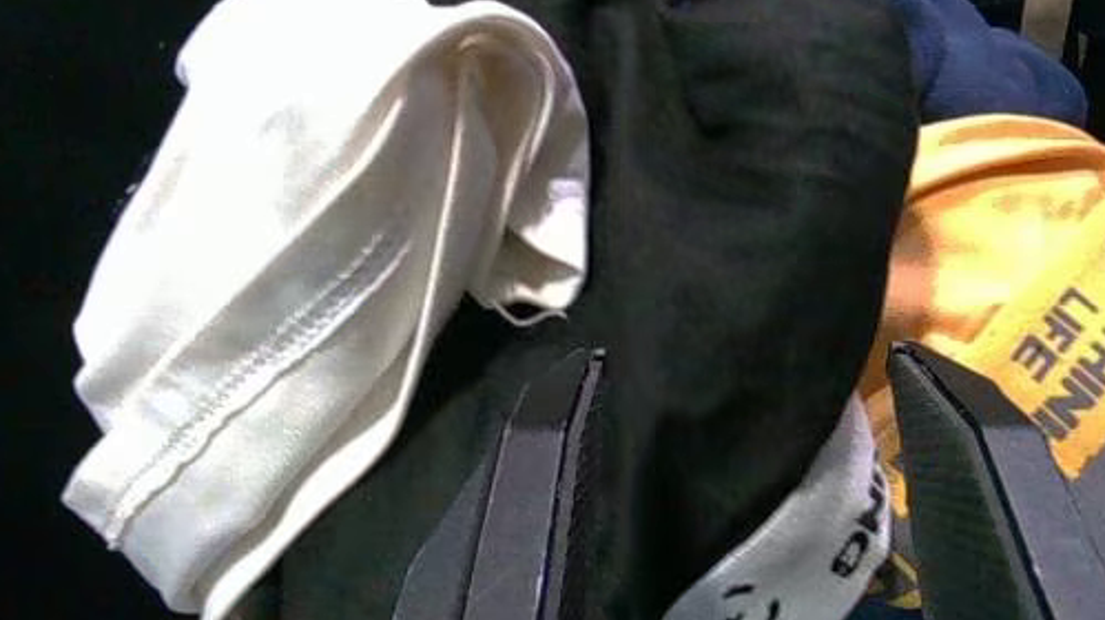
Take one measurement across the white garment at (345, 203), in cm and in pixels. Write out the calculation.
Actual span ≈ 11.5 cm
Endpoints: (64, 497), (524, 18)
Span in pixels = √((524 − 64)² + (497 − 18)²) = 664 px
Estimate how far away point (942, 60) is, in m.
0.23
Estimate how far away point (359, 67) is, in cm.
13.8
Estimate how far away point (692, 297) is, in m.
0.14
